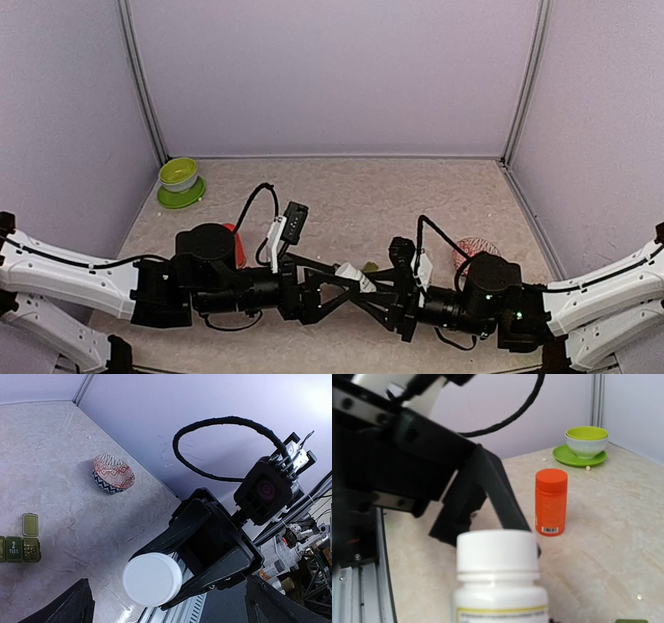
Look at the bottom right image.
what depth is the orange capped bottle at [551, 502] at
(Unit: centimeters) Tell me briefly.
The depth of the orange capped bottle at [551, 502] is 41.1 centimetres.
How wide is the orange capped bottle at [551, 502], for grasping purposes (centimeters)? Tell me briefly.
The estimated width of the orange capped bottle at [551, 502] is 5.1 centimetres.
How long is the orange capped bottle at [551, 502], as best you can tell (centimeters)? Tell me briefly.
At full length, the orange capped bottle at [551, 502] measures close to 11.6 centimetres.
